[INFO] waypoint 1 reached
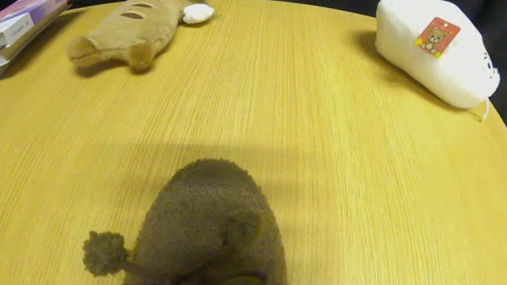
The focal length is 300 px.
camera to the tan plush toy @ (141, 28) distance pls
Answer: approx. 31.4 cm
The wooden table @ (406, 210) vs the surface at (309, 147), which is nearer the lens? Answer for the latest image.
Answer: the wooden table @ (406, 210)
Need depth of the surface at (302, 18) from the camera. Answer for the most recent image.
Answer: approx. 46.4 cm
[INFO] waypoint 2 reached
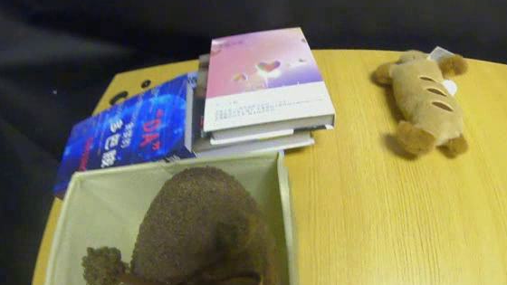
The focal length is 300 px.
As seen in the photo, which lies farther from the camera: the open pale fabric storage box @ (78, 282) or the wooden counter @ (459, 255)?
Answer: the wooden counter
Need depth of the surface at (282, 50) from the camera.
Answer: approx. 44.9 cm
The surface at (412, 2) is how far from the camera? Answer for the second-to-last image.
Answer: approx. 29.6 cm
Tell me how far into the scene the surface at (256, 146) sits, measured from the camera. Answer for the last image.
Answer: approx. 37.8 cm
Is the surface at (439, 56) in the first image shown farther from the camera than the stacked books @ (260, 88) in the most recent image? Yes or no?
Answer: no
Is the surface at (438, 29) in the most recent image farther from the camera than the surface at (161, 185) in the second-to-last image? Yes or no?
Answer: yes
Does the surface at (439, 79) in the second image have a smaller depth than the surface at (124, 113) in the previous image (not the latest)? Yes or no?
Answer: no
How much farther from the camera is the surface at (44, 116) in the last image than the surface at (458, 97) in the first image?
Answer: 42.1 cm
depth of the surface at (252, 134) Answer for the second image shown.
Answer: approx. 36.1 cm
